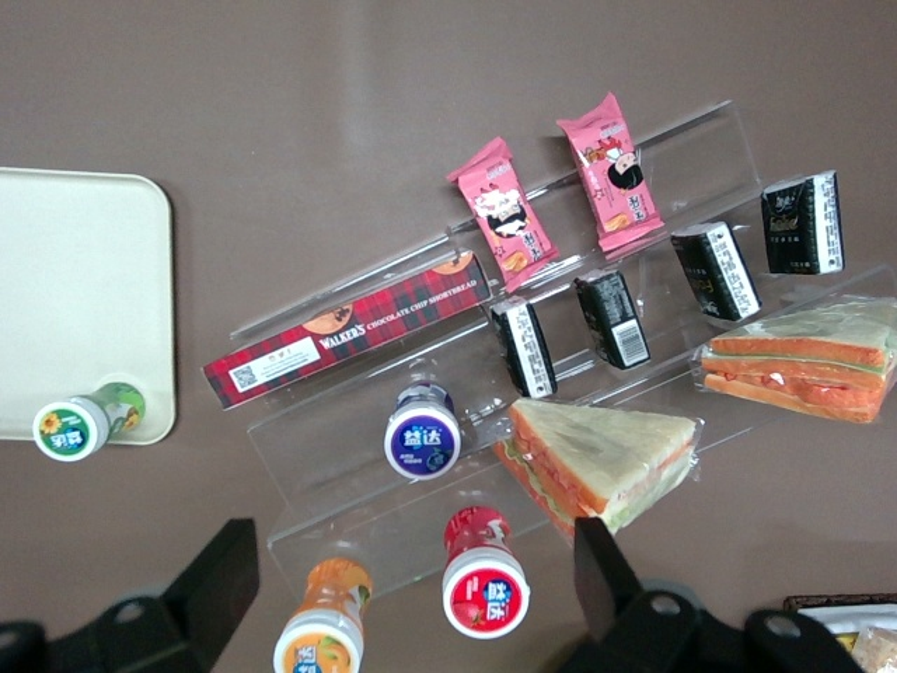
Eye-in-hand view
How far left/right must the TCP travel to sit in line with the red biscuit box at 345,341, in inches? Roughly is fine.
3 inches left
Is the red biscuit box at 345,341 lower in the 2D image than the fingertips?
no
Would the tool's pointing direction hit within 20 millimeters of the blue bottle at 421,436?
no
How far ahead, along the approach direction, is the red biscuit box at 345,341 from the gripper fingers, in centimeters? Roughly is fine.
28 centimeters
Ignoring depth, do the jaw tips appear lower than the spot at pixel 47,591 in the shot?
no
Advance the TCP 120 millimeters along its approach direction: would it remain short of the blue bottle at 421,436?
yes
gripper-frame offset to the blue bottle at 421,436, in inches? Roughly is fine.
1 inch left; 2 inches down; 9 inches forward
